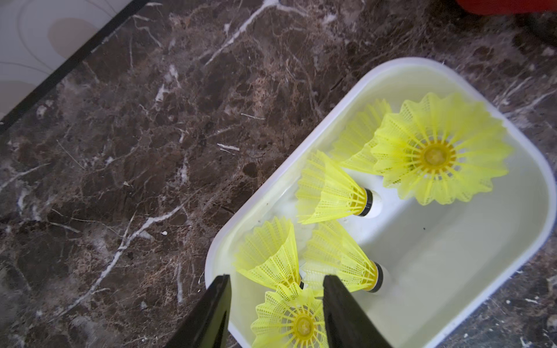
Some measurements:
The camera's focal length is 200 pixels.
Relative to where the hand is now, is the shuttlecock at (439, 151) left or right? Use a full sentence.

The side of the gripper that the shuttlecock at (439, 151) is on is the right.

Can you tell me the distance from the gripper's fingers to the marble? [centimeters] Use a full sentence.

From the fingertips, the distance to the marble comes to 22.4cm.

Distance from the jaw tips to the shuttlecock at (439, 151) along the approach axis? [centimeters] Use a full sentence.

For the fingertips to be even with the shuttlecock at (439, 151), the arm must advance 6.8cm.

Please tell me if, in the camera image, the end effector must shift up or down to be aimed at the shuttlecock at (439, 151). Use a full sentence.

In this camera frame, the fingers aim at the shuttlecock at (439, 151) once they move up.

